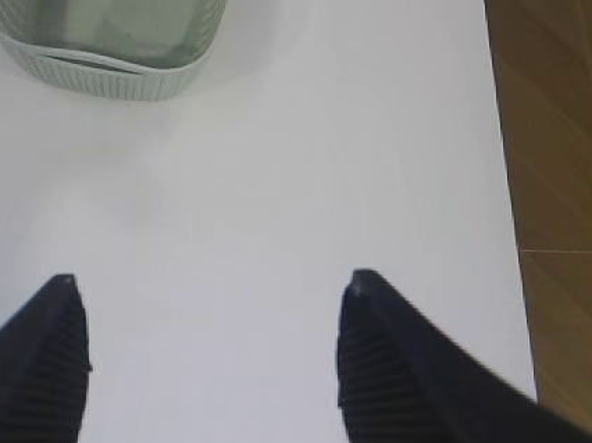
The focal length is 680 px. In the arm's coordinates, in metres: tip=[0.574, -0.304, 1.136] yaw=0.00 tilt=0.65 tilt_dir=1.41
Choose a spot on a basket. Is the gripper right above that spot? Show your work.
Basket: at (113, 25)
Spot straight below the gripper: (138, 296)
Offset right in the image ≈ -0.022 m
Offset up in the image ≈ 0.202 m
Image right, in the arm's axes = (cos(yaw), sin(yaw)) = (cos(0.00), sin(0.00)) = (1.000, 0.000)
Image up, in the arm's axes = (-sin(yaw), cos(yaw)) = (0.000, 1.000)
Move = offset right × image right + offset up × image up = -0.022 × (1.000, 0.000) + 0.202 × (0.000, 1.000) = (-0.022, 0.202) m
Goal = tip + move = (0.574, -0.304) + (-0.022, 0.202) = (0.552, -0.102) m
Distance to move = √((-0.022)² + 0.202²) = 0.203 m
Lined up (within 0.02 m)? 0.203 ≥ 0.02, so no
